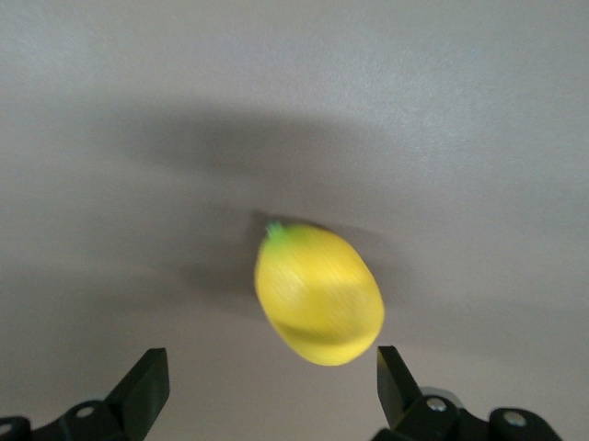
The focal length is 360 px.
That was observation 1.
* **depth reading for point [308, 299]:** 0.151 metres
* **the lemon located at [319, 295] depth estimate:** 0.151 metres
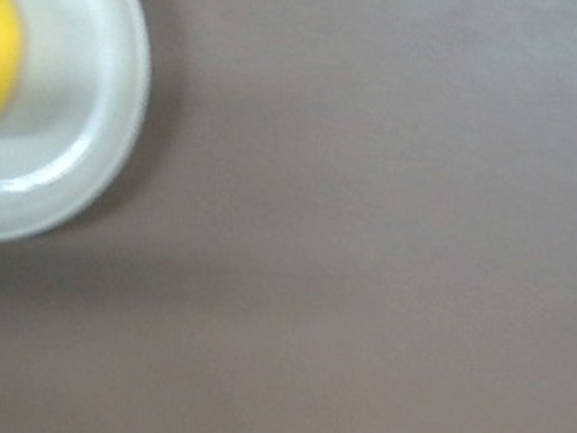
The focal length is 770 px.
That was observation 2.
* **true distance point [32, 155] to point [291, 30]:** 0.152 metres
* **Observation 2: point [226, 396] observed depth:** 0.440 metres
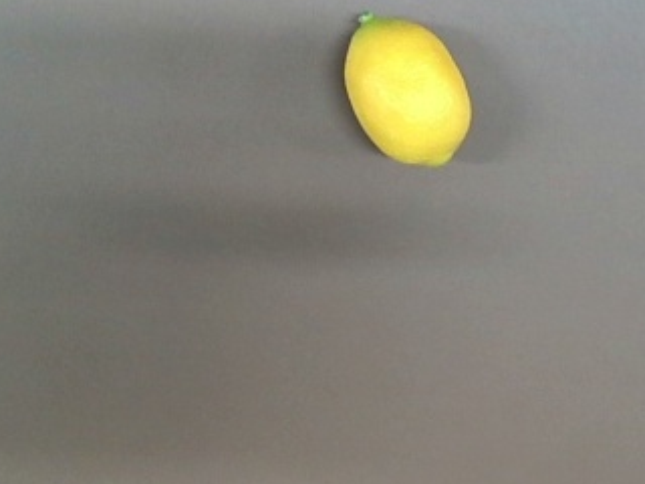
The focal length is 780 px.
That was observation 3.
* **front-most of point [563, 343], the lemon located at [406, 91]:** the lemon located at [406, 91]
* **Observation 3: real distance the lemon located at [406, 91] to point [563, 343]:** 0.191 metres
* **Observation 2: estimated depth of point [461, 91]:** 0.399 metres
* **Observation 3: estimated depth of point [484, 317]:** 0.468 metres
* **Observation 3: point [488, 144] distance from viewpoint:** 0.435 metres
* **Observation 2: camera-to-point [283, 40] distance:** 0.397 metres
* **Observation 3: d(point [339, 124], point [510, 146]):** 0.097 metres
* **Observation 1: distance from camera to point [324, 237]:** 0.165 metres
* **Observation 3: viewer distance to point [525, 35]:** 0.413 metres
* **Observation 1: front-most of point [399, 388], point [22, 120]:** point [399, 388]
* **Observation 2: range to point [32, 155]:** 0.412 metres
